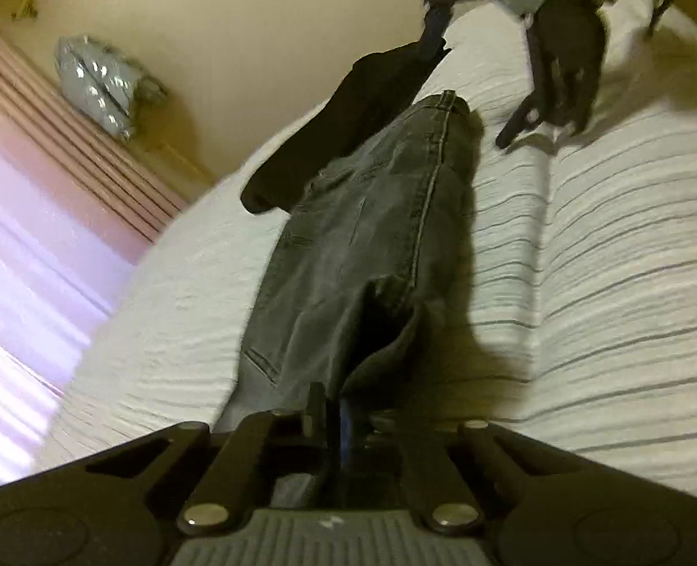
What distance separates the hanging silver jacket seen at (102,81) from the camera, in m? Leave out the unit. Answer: 1.672
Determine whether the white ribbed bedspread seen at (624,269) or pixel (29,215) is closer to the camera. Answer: white ribbed bedspread seen at (624,269)
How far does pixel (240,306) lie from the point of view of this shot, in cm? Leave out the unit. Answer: 52.8
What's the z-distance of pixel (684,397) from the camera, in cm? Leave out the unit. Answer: 12.8
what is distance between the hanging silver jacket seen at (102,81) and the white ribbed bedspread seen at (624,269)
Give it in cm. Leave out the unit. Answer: 221.7
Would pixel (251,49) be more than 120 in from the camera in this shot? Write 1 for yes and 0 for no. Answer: 0
